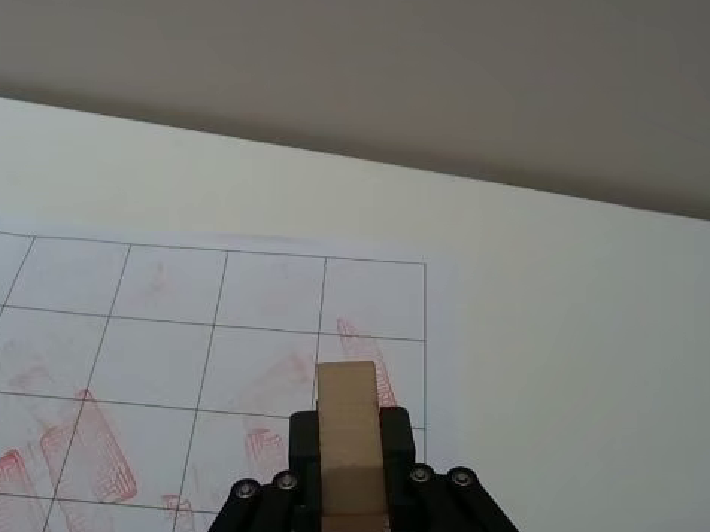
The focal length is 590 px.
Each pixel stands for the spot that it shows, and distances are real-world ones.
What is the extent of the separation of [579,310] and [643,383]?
3.3cm

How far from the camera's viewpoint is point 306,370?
202 millimetres

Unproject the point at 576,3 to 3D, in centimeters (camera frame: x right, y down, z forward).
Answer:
(7.1, -8.4, 19.2)

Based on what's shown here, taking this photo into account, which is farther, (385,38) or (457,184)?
(457,184)

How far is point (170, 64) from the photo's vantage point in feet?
0.793

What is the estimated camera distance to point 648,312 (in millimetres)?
218

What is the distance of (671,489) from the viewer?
0.189 m

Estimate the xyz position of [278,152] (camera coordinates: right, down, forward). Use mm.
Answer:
(-32, -47, 245)

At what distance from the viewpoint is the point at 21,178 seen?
0.746 feet

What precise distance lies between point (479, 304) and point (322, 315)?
0.188ft

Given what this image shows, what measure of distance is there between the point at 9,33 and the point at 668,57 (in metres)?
0.255

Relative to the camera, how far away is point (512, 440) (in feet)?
0.638

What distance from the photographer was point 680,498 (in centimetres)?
18.8

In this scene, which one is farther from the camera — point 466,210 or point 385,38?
point 466,210

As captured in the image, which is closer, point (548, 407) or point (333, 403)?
point (333, 403)

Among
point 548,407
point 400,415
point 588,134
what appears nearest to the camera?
point 400,415

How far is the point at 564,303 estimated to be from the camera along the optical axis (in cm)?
21.8

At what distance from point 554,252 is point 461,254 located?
0.116 ft

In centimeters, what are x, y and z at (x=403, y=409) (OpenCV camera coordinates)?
(1.4, 4.1, 16.9)

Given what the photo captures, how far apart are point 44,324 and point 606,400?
7.78 inches

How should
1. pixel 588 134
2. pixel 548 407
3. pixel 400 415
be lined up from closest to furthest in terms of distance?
1. pixel 400 415
2. pixel 548 407
3. pixel 588 134

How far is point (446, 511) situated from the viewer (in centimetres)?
14.5

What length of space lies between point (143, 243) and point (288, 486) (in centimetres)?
11.3
